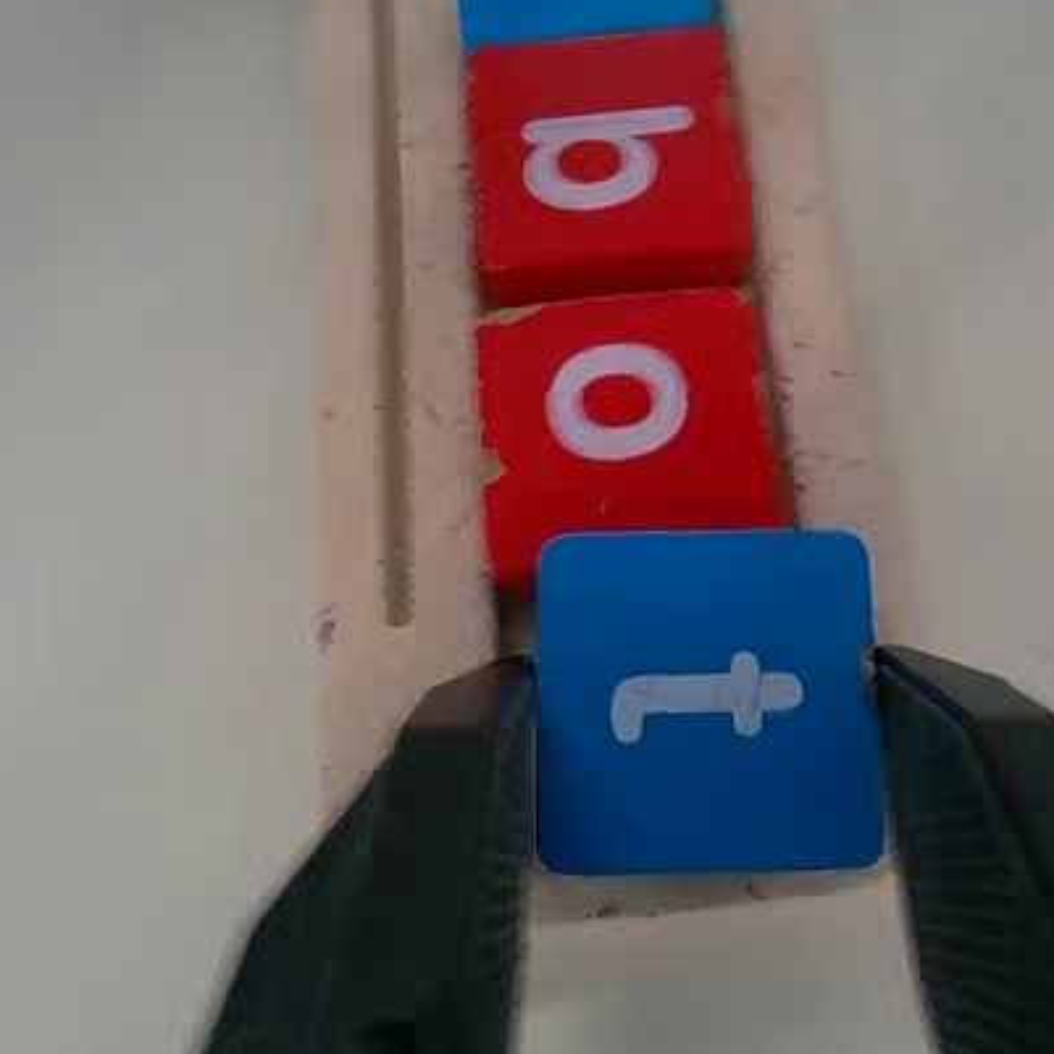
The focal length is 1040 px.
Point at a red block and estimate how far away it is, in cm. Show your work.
Position in the image: (611, 182)
Edges: (476, 177), (741, 154)
Size in the image = sqrt((741 - 476)^2 + (177 - 154)^2) = 266 px
Real size: about 2.9 cm
Depth = focal length * real size / size in the image = 1040 * 2.9 / 266 = 11.3 cm
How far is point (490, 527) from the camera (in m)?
0.11
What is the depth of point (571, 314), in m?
0.11
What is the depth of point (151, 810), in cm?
12.6
